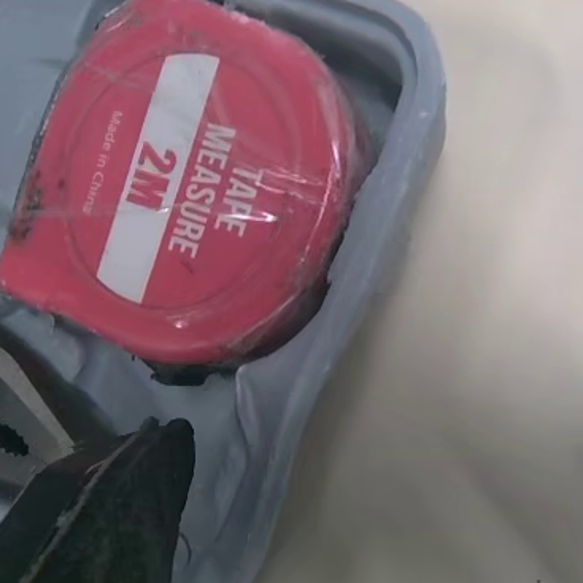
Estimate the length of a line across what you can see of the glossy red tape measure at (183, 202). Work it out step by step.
True span ~ 4.8 cm
Opposite edges: (127, 350), (254, 20)
Span in pixels = sqrt((254 - 127)**2 + (350 - 20)**2) = 354 px
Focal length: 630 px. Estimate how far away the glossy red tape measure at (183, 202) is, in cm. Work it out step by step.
Distance = focal length * true span / span in pixels = 630 * 4.8 / 354 = 8.5 cm
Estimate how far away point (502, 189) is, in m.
0.101
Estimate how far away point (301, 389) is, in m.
0.092
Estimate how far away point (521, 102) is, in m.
0.100
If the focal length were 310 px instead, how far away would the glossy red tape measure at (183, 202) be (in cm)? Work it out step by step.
Distance = focal length * true span / span in pixels = 310 * 4.8 / 354 = 4.2 cm
